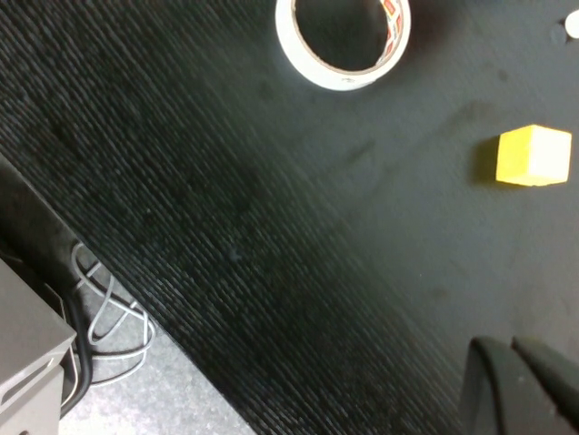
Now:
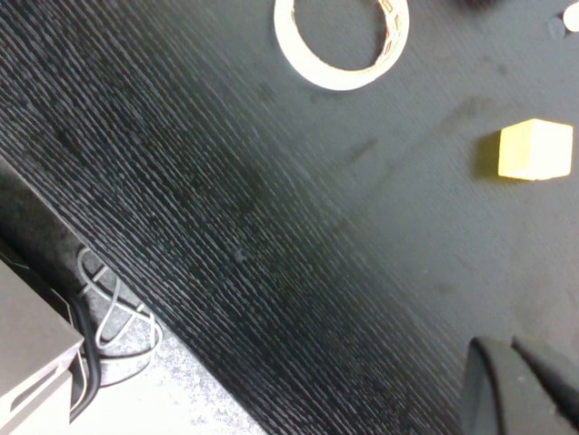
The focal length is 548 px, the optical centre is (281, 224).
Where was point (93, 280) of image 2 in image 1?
[86, 276]
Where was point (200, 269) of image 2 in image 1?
[194, 268]
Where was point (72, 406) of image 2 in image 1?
[63, 401]
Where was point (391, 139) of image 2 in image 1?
[389, 142]
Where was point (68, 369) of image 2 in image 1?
[60, 365]
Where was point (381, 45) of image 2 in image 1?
[382, 46]
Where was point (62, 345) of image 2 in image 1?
[54, 340]
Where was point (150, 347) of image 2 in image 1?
[142, 344]
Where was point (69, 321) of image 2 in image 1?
[62, 316]
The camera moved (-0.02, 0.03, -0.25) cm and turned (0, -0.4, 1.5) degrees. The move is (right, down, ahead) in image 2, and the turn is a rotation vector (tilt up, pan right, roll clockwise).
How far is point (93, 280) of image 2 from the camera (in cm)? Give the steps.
Match in image 1: (86, 276)
Lens distortion: small
Without the rotation = (86, 276) rotated by (0, 0.4, -1.5) degrees = (92, 281)
Disparity in x = 92 − 93 = -1 px, too small to triangulate
Estimated depth ≈ 110.3 cm
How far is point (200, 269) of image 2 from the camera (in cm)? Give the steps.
Match in image 1: (194, 268)
Lens distortion: small
Without the rotation = (194, 268) rotated by (0, 0.4, -1.5) degrees = (199, 270)
Disparity in x = 199 − 200 = -1 px, too small to triangulate
Estimated depth ≈ 36.2 cm
